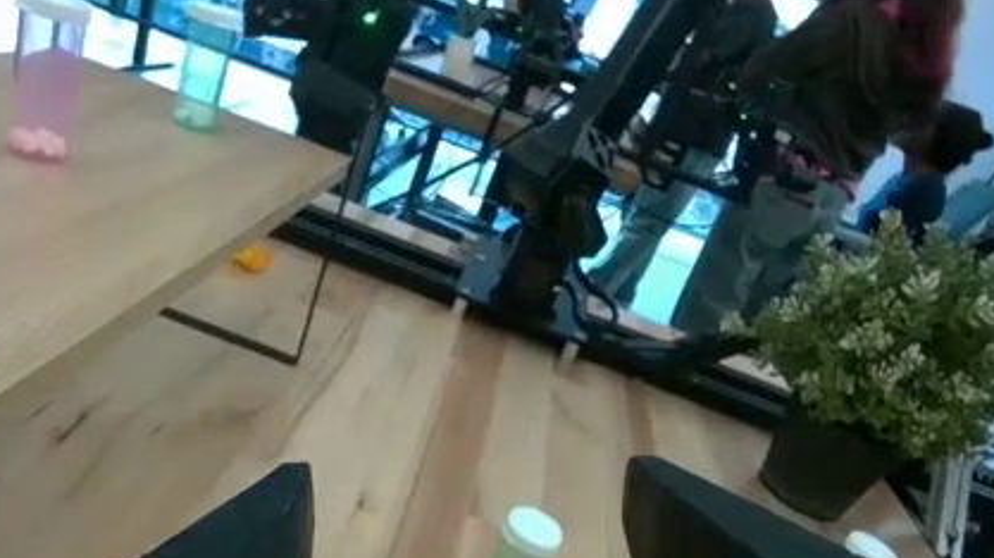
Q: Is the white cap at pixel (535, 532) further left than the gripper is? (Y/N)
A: N
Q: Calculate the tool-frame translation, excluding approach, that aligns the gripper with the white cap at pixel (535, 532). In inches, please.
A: right 2.0 in, down 5.4 in
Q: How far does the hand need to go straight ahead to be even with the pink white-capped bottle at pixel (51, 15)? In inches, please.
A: 8.1 in
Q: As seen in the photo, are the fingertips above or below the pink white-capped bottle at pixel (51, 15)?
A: below
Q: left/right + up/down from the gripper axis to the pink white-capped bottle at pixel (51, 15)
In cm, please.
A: left 13.6 cm, up 7.8 cm
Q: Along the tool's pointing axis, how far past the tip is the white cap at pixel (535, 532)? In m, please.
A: 0.204 m
